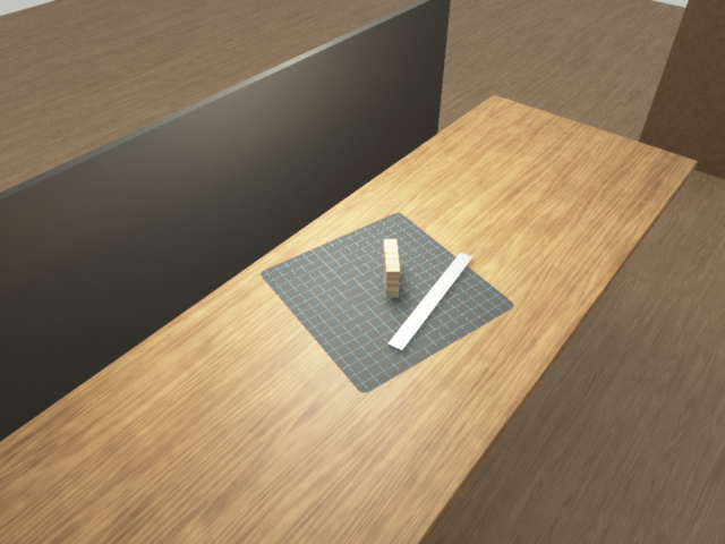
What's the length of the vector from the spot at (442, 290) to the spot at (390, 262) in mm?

approx. 115 mm

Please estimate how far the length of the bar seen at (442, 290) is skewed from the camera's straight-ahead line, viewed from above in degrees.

approx. 32 degrees

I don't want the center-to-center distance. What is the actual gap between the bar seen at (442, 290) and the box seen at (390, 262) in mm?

approx. 44 mm

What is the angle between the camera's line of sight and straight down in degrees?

approx. 48 degrees

